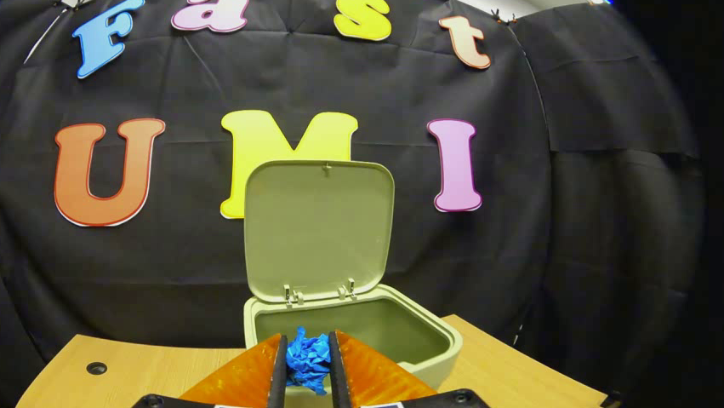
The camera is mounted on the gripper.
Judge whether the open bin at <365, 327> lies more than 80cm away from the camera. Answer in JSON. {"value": false}
